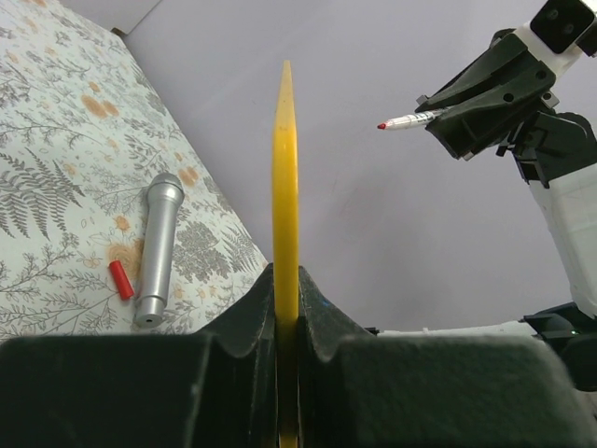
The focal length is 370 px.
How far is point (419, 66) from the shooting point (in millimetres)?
692

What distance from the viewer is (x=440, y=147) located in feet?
2.304

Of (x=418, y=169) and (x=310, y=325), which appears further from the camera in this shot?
(x=418, y=169)

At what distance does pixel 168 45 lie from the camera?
0.796 meters

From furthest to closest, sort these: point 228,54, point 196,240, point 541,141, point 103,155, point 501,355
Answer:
point 228,54, point 196,240, point 103,155, point 541,141, point 501,355

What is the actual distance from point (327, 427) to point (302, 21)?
2.676 feet

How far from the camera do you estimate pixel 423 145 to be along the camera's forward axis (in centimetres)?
70.9

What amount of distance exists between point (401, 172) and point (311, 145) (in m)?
0.190

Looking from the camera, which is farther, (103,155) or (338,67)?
(338,67)

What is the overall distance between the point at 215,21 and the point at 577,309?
0.810 m

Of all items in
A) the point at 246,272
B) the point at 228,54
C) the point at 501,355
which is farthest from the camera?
the point at 228,54

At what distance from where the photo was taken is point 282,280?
0.091m

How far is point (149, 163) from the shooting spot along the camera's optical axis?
567mm

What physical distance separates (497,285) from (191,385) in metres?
0.802

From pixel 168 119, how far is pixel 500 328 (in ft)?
2.216

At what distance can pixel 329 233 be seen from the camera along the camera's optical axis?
0.769 metres

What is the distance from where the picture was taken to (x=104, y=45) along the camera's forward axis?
67.0 centimetres

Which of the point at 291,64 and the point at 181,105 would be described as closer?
the point at 291,64

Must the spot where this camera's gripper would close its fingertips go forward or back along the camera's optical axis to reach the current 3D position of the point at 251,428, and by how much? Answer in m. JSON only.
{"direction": "back", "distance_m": 0.092}

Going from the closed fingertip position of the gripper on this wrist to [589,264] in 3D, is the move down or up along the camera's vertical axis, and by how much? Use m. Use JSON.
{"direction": "down", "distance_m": 0.024}

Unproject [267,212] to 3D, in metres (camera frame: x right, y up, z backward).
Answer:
(-0.052, 0.032, -0.791)

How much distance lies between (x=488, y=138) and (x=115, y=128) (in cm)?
49.2

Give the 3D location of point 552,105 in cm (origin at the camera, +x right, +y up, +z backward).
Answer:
(23.1, 10.7, -31.9)

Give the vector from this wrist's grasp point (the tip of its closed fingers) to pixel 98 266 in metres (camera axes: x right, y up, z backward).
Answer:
(-0.191, -0.021, -0.212)

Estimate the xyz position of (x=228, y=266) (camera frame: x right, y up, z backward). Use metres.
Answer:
(-0.103, -0.063, -0.595)

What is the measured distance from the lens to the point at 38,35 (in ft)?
1.653

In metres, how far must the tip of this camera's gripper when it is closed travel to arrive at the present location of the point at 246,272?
0.504
